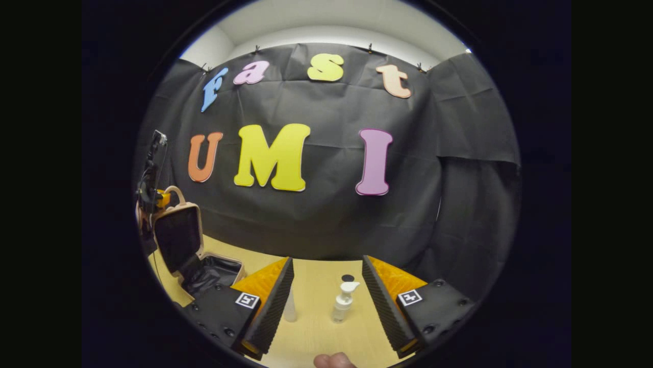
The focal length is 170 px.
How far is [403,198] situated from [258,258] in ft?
2.57

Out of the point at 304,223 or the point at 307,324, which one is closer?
the point at 307,324

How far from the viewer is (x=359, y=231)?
2.527ft

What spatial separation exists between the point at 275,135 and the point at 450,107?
0.98 metres

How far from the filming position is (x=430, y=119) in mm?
707

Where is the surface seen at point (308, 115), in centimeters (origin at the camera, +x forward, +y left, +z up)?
(65.3, 7.2, 42.1)

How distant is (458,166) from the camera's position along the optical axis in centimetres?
65.4

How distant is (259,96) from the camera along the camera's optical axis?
2.061ft

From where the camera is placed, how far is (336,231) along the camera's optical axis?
763 millimetres

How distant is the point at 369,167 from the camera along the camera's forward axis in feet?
2.28

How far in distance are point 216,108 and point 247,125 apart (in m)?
0.28

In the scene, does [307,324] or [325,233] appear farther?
[325,233]

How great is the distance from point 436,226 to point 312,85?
41.53 inches

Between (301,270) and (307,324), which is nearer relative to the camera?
(307,324)

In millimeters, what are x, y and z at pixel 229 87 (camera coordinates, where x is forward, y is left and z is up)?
(618, 538, 712)

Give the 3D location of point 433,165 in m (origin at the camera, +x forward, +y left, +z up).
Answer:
(0.739, -0.580, 0.203)

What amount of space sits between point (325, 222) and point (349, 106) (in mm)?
616

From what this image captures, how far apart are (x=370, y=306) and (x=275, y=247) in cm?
55.3

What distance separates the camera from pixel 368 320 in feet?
1.27

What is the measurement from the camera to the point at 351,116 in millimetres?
660

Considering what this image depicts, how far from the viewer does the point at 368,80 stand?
24.48 inches
